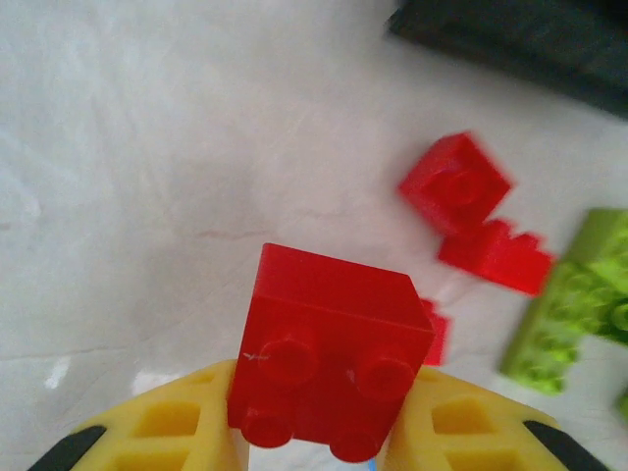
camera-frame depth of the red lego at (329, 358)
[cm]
6.8 centimeters
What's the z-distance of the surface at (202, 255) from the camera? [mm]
153 millimeters
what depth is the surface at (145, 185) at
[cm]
14.5 centimeters
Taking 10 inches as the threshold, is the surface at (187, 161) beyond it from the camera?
No
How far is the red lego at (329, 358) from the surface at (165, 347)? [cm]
10.7 centimeters
